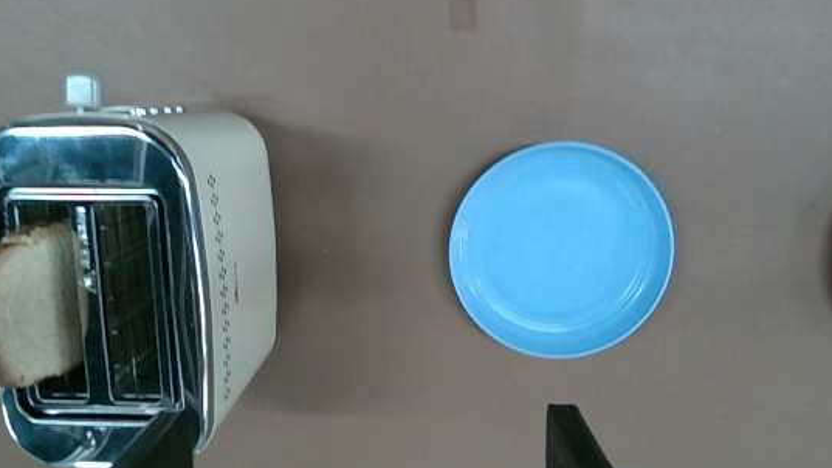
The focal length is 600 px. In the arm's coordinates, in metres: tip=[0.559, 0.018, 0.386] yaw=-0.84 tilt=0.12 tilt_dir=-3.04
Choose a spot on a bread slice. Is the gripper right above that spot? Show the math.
Bread slice: at (22, 295)
Going straight down, the gripper lands at: (429, 183)
Offset right in the picture ~ -0.247 m
Offset up in the picture ~ -0.034 m
Picture right, in the arm's axes = (cos(yaw), sin(yaw)) = (cos(-0.84), sin(-0.84)) = (0.667, -0.745)
Picture up, in the arm's axes = (-sin(yaw), cos(yaw)) = (0.745, 0.667)
Move = offset right * picture right + offset up * picture up = -0.247 * (0.667, -0.745) + (-0.034) * (0.745, 0.667) = (-0.190, 0.161) m
Target = tip + move = (0.559, 0.018) + (-0.190, 0.161) = (0.369, 0.179) m
Distance to move = sqrt((-0.190)**2 + 0.161**2) = 0.249 m
Lined up (within 0.02 m)? 0.249 >= 0.02, so no
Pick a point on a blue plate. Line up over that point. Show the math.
Blue plate: at (563, 234)
Going straight down, the gripper lands at: (429, 183)
Offset right in the picture ~ 0.121 m
Offset up in the picture ~ -0.048 m
Picture right, in the arm's axes = (cos(yaw), sin(yaw)) = (cos(-0.84), sin(-0.84)) = (0.667, -0.745)
Picture up, in the arm's axes = (-sin(yaw), cos(yaw)) = (0.745, 0.667)
Move = offset right * picture right + offset up * picture up = 0.121 * (0.667, -0.745) + (-0.048) * (0.745, 0.667) = (0.045, -0.122) m
Target = tip + move = (0.559, 0.018) + (0.045, -0.122) = (0.604, -0.104) m
Distance to move = sqrt(0.045**2 + (-0.122)**2) = 0.130 m
Already lined up (within 0.02 m)? 0.130 >= 0.02, so no
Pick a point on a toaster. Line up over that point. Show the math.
Toaster: at (160, 188)
Going straight down, the gripper lands at: (429, 183)
Offset right in the picture ~ -0.164 m
Offset up in the picture ~ 0.029 m
Picture right, in the arm's axes = (cos(yaw), sin(yaw)) = (cos(-0.84), sin(-0.84)) = (0.667, -0.745)
Picture up, in the arm's axes = (-sin(yaw), cos(yaw)) = (0.745, 0.667)
Move = offset right * picture right + offset up * picture up = -0.164 * (0.667, -0.745) + 0.029 * (0.745, 0.667) = (-0.088, 0.142) m
Target = tip + move = (0.559, 0.018) + (-0.088, 0.142) = (0.471, 0.160) m
Distance to move = sqrt((-0.088)**2 + 0.142**2) = 0.167 m
Already lined up (within 0.02 m)? 0.167 >= 0.02, so no
